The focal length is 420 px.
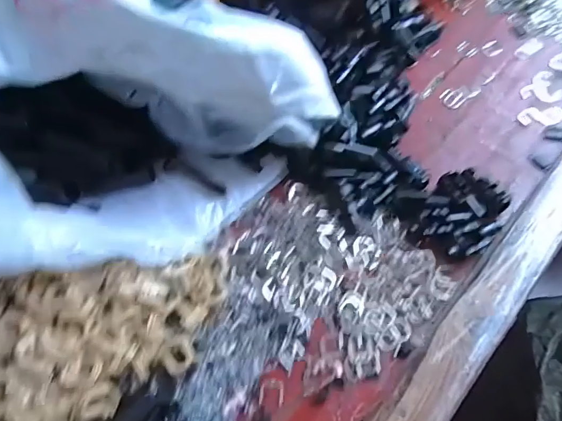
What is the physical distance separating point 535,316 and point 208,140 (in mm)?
526

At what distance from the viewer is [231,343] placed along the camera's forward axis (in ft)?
1.193

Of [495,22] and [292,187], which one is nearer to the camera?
[292,187]

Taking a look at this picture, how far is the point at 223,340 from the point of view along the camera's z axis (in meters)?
0.363

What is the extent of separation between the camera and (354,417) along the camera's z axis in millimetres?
339

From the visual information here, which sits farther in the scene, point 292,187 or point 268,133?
point 292,187

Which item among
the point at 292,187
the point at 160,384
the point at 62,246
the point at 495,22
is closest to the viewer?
the point at 62,246

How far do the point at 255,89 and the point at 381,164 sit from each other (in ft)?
0.491

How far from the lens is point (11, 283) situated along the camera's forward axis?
0.325 meters

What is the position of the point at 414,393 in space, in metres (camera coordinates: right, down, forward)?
(0.106, 0.143, 0.329)

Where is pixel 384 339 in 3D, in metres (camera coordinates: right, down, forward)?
(0.090, 0.110, 0.361)

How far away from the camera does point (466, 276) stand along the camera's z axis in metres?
0.377

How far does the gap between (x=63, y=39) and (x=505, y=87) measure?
1.522 ft

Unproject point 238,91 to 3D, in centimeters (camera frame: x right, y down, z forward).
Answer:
(-3.6, -10.5, 36.3)

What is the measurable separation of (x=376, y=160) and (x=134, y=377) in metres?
0.288

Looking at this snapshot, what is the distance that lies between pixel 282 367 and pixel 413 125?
0.964ft

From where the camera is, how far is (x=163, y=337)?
0.355 metres

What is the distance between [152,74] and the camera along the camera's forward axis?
358 mm

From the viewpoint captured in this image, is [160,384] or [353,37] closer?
[160,384]

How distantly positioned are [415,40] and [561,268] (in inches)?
34.05

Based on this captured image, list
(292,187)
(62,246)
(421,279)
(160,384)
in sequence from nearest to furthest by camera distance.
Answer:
(62,246)
(160,384)
(421,279)
(292,187)

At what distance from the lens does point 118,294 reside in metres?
0.346

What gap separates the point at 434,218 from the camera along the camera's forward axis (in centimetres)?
39.4
